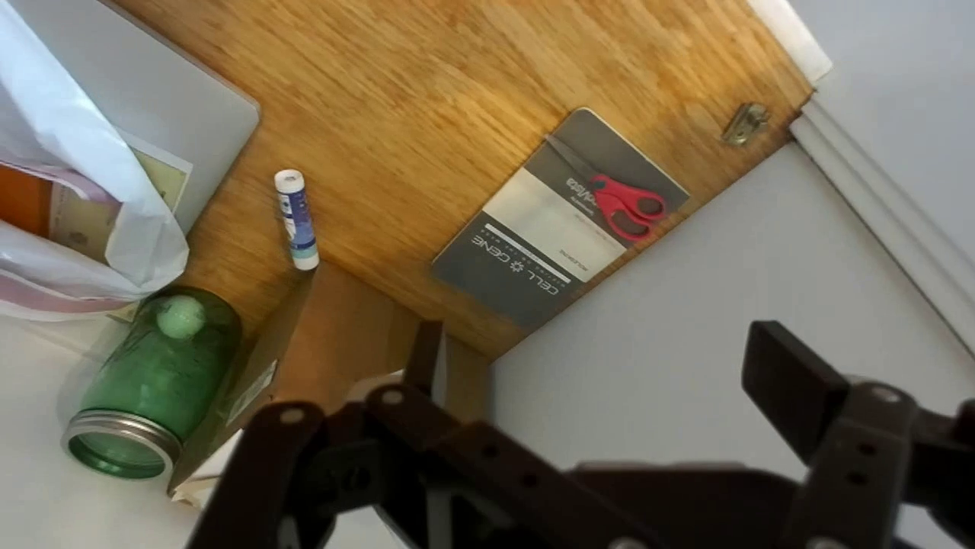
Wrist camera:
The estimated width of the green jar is 9.4 centimetres.
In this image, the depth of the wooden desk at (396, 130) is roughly 44.8 centimetres.
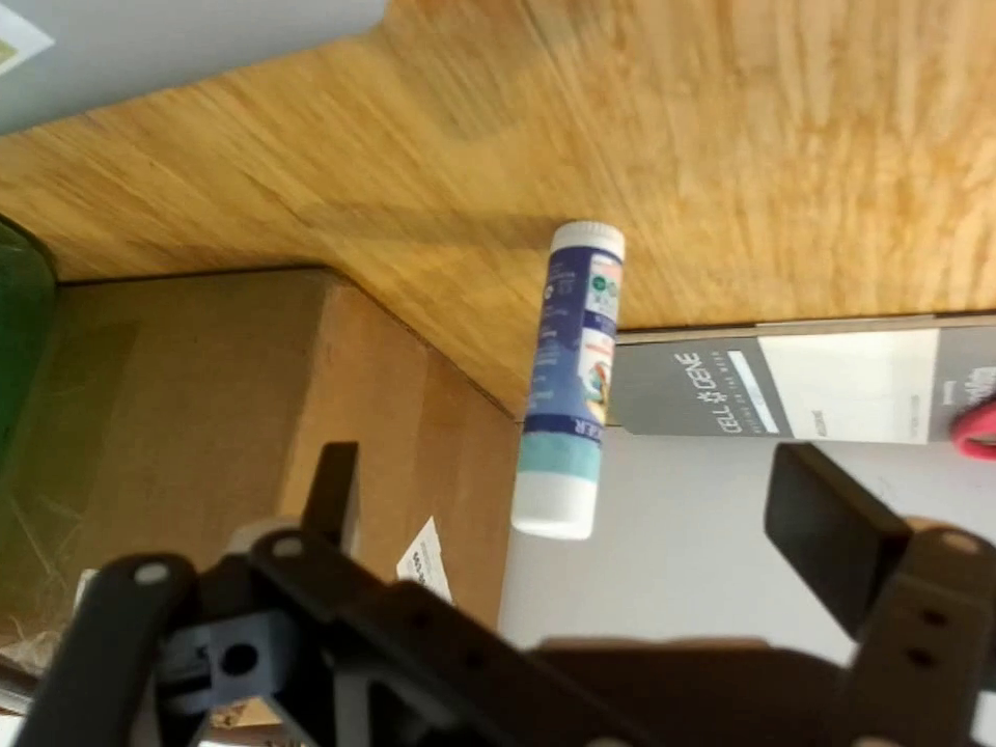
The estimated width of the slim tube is 2.2 centimetres.
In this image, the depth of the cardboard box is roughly 28.7 centimetres.
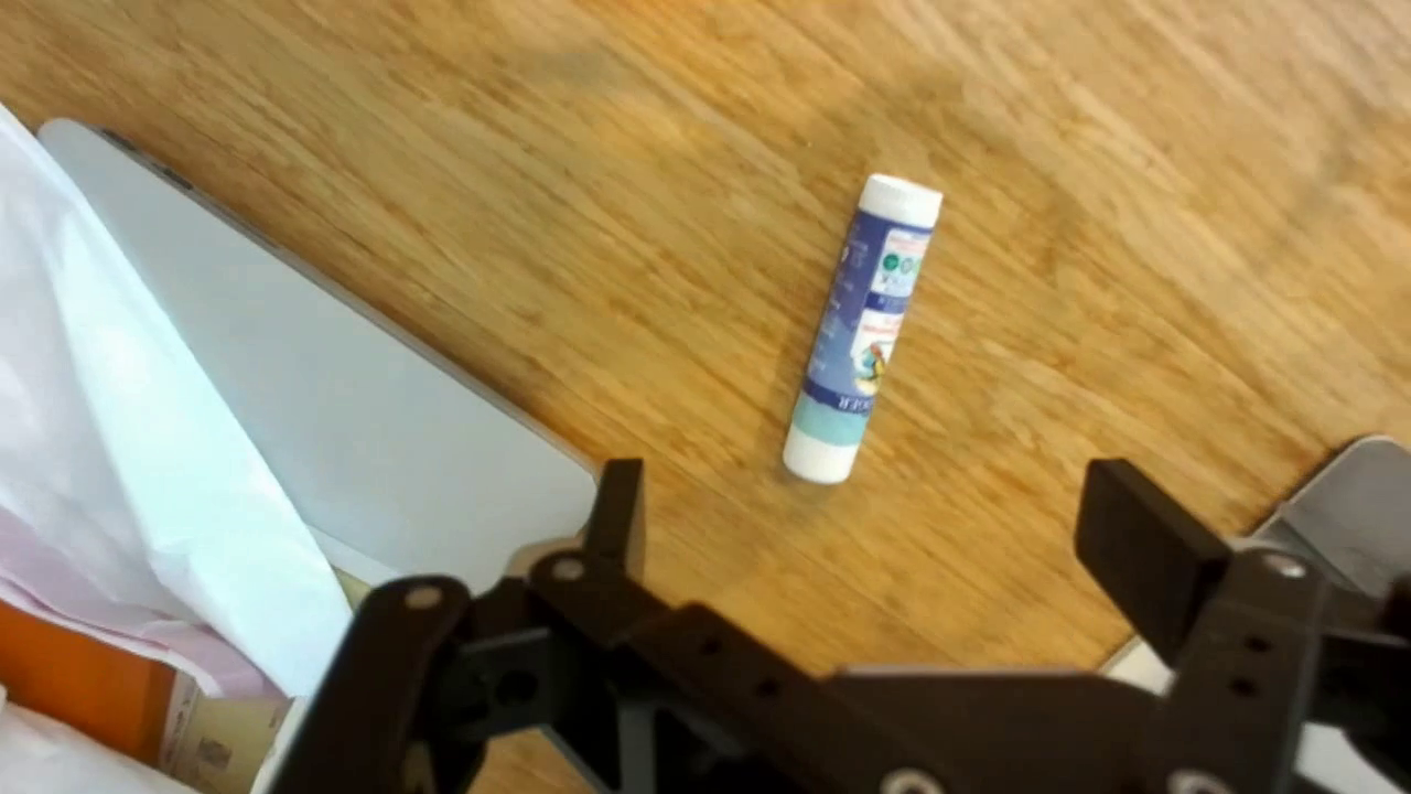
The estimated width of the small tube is 2.4 centimetres.
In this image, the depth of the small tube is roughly 25.0 centimetres.
